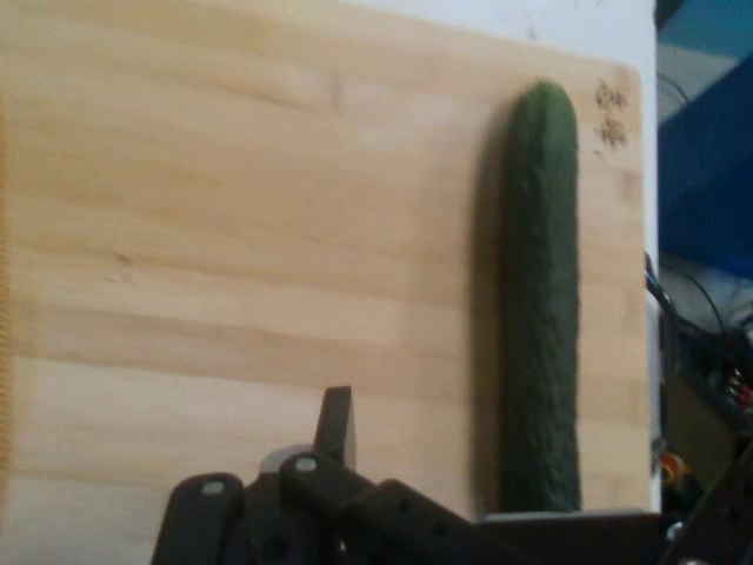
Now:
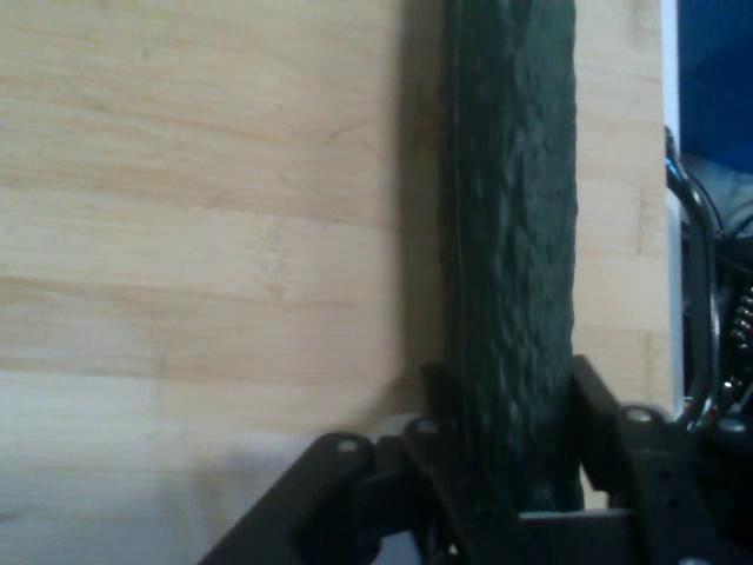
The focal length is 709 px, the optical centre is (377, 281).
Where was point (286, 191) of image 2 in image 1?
[408, 286]
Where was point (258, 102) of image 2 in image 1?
[393, 234]
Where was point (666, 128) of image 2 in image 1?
[645, 253]
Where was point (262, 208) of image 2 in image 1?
[395, 296]
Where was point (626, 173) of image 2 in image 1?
[617, 282]
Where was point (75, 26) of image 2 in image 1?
[295, 190]
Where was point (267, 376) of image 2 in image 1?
[397, 395]
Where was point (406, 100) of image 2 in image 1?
[479, 233]
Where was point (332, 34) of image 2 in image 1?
[436, 194]
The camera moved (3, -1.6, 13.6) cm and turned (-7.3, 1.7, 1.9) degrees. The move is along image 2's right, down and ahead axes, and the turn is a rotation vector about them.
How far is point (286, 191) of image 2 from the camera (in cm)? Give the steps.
Match in image 1: (408, 286)
Lens distortion: small
Corrected for the turn = (408, 286) rotated by (7.3, -1.7, -1.9) degrees = (386, 195)
Disparity in x = 386 − 286 = 100 px
Pixels from centre = 386 − 377 = 9 px
Depth = (focal length × move right − pixels from centre × move ahead) / disparity = (709 × 3 − 9 × 13.6) / 100 = (2127 − 122.4) / 100 = 2004.6 / 100 = 20.0 cm
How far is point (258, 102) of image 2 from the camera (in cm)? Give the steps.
Match in image 1: (393, 234)
Lens distortion: small
Corrected for the turn = (393, 234) rotated by (7.3, -1.7, -1.9) degrees = (369, 142)
Disparity in x = 369 − 258 = 111 px
Pixels from centre = 369 − 377 = -8 px
Depth = (focal length × move right − pixels from centre × move ahead) / disparity = (709 × 3 − (-8) × 13.6) / 111 = (2127 − (-108.8)) / 111 = 2235.8 / 111 = 20.1 cm
